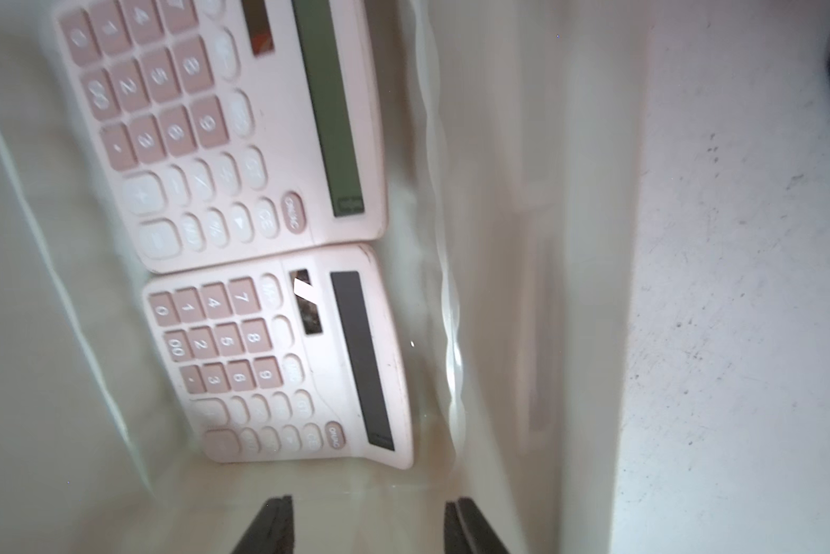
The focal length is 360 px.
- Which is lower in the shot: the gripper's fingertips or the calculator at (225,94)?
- The gripper's fingertips.
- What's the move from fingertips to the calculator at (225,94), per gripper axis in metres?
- 0.070 metres left, 0.100 metres up, 0.125 metres forward.
